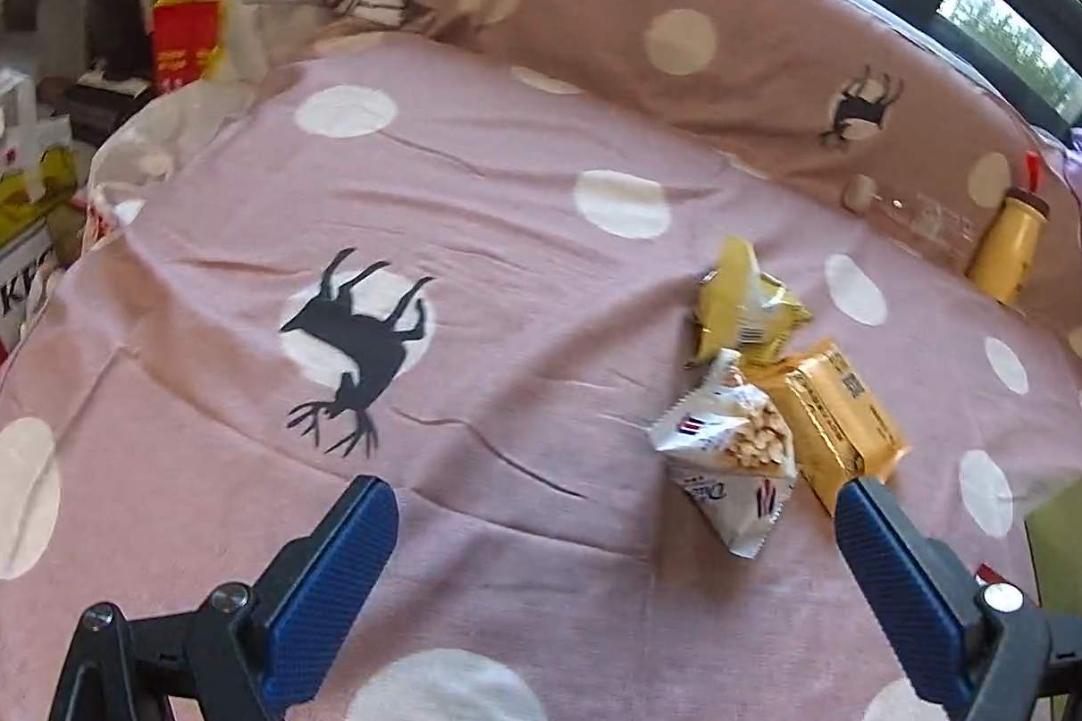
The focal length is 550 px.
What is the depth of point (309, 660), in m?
0.07
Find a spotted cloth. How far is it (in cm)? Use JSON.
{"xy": [558, 661], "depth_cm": 16.4}
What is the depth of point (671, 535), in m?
0.21
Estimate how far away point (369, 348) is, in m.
0.21
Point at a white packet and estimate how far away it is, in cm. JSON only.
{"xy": [727, 448], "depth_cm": 20.4}
